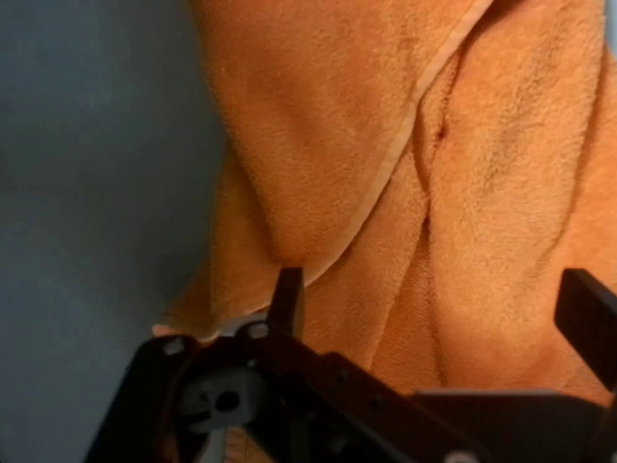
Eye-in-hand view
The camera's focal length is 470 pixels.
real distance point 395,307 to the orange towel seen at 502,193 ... 7 cm
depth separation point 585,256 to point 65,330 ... 8 cm
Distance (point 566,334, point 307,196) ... 11 cm
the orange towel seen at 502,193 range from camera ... 19 cm
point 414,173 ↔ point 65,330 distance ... 22 cm
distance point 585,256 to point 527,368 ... 5 cm
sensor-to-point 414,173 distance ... 19 cm
